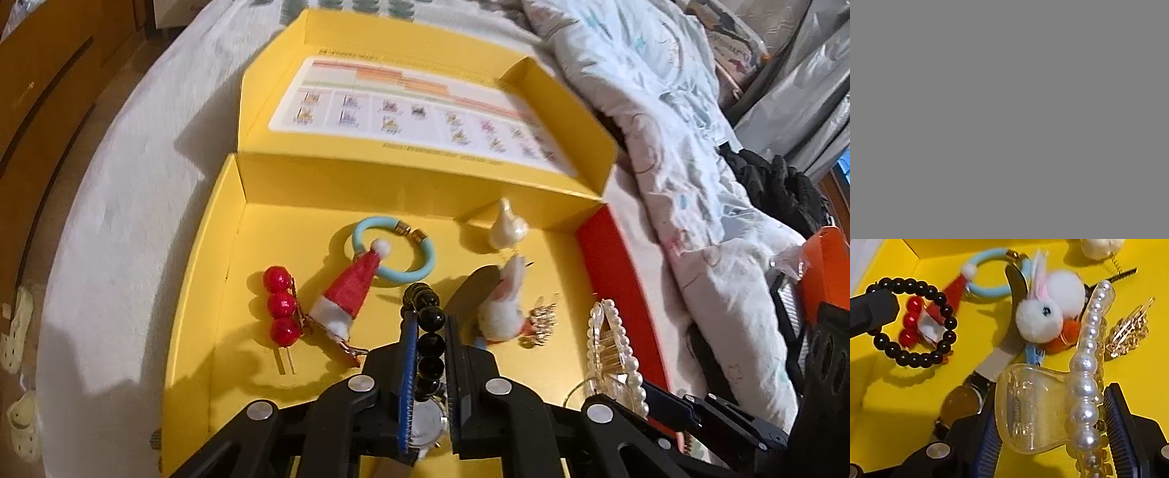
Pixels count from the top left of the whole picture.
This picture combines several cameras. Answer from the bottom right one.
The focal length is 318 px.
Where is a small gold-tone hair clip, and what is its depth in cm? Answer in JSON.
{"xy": [1128, 330], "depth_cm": 20.4}
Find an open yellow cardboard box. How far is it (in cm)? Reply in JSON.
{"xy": [906, 435], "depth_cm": 21.9}
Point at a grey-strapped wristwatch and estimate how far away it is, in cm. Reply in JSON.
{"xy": [962, 401], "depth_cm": 20.8}
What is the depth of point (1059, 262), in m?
0.27
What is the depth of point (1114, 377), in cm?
19.6
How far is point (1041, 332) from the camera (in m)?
0.19
